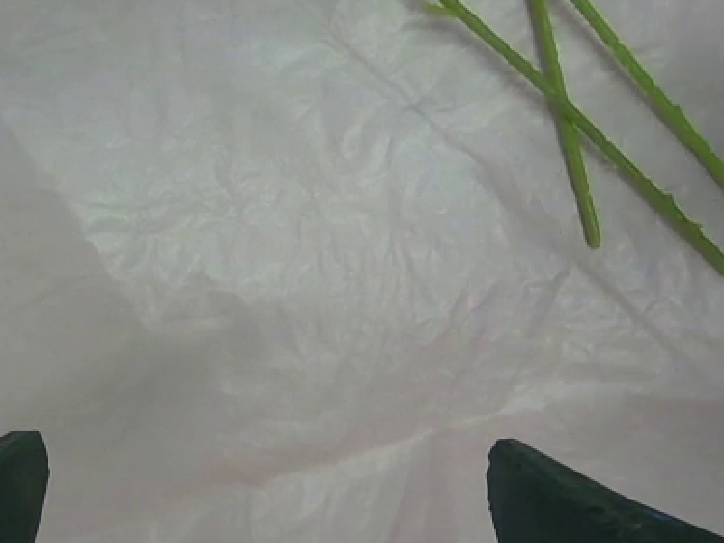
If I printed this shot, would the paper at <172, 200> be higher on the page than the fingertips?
yes

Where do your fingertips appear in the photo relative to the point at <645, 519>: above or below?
above

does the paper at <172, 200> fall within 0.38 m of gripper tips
yes

